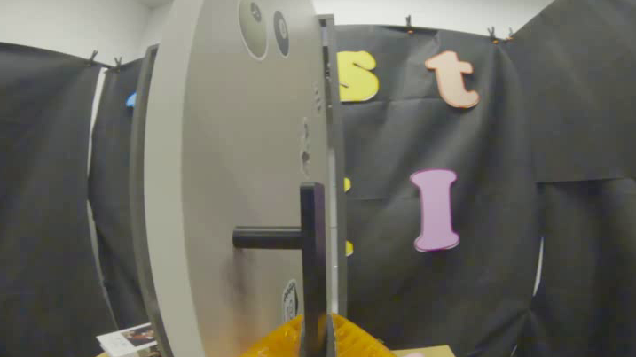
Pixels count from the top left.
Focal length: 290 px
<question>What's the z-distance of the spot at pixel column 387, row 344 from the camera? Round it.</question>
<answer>92 centimeters from the camera.</answer>
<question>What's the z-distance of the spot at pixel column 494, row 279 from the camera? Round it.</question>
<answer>89 centimeters from the camera.</answer>
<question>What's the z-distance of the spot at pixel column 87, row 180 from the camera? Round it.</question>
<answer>96 centimeters from the camera.</answer>
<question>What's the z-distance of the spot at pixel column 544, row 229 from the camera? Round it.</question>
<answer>83 centimeters from the camera.</answer>
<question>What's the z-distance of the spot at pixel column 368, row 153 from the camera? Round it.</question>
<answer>101 centimeters from the camera.</answer>
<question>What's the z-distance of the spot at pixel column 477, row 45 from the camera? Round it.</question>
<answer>99 centimeters from the camera.</answer>
